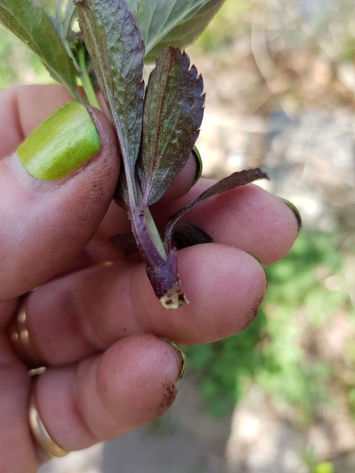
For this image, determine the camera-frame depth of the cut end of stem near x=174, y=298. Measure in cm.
9.8 cm
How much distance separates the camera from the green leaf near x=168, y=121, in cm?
9.9 cm
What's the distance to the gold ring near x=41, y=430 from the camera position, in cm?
13.8 cm
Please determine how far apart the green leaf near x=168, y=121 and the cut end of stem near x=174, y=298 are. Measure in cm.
3.1 cm
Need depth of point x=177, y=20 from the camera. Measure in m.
0.113 m
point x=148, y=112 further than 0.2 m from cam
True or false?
false
